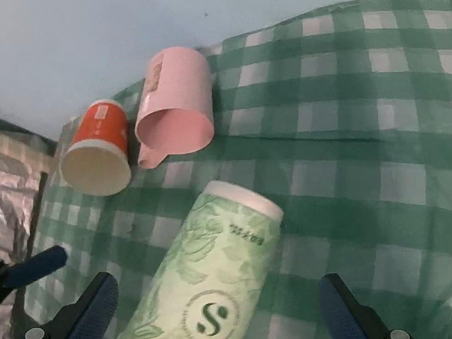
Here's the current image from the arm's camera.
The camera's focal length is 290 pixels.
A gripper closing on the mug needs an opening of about 68 mm.
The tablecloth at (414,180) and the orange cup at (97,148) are 293 mm apart.
